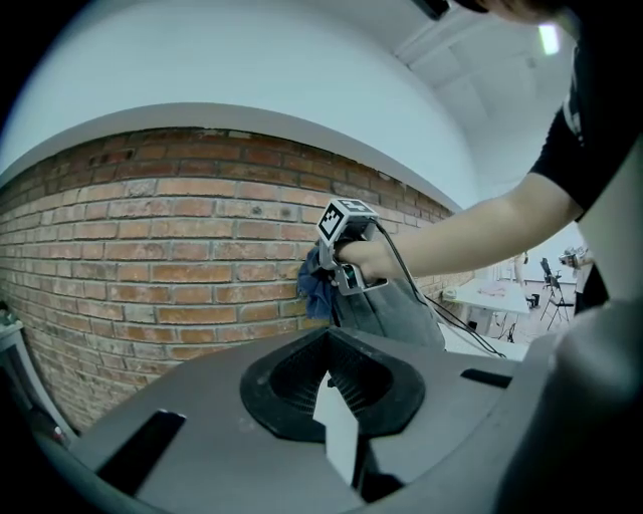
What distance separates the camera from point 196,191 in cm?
31.5

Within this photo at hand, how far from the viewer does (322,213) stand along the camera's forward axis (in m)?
0.487

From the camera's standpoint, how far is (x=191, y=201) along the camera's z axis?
31.1 centimetres

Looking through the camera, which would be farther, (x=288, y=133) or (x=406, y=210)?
(x=406, y=210)

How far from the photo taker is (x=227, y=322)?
35.6 cm

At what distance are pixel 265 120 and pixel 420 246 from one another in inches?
17.80

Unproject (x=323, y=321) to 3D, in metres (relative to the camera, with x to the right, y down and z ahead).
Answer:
(-0.004, 0.226, 0.487)

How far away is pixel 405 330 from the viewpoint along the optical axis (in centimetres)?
27.9

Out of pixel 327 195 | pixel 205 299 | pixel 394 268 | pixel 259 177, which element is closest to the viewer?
pixel 394 268

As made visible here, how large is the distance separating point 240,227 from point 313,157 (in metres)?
0.339

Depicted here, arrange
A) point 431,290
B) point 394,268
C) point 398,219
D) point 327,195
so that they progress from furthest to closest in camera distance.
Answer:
point 431,290 → point 398,219 → point 327,195 → point 394,268

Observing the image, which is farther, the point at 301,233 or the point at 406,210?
the point at 406,210

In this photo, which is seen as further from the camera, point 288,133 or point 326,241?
point 288,133

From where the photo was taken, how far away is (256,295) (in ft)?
1.295

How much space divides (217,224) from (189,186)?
0.456 ft

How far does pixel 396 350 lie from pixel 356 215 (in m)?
0.184

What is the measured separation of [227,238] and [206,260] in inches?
3.19

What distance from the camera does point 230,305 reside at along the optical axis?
1.188 ft

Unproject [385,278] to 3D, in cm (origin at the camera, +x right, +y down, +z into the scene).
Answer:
(9.7, 3.7, 22.7)

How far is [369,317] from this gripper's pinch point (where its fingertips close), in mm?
211

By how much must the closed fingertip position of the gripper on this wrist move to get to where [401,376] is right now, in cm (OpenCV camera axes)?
(2.5, -0.1, -6.0)

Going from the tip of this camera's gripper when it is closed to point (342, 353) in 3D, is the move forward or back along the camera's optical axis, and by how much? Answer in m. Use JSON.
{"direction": "back", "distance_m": 0.023}

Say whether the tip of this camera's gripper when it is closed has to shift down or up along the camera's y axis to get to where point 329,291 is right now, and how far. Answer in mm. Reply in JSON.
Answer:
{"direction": "down", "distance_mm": 27}

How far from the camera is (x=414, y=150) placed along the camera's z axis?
1.686 feet

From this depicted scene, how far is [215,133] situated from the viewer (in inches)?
12.52

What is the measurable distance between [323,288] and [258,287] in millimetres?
193

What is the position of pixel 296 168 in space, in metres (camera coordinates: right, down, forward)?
(-0.088, -0.282, 0.442)
